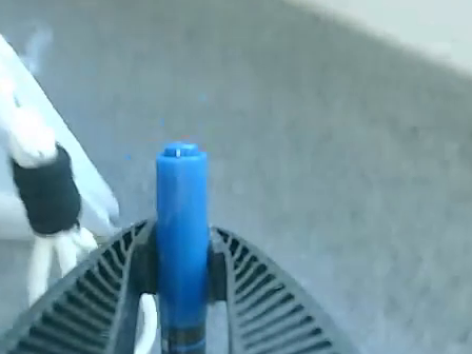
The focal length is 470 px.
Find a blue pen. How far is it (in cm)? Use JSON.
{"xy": [182, 232], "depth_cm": 11.8}
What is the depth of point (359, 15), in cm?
40.2
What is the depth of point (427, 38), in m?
0.38
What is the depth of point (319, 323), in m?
0.09
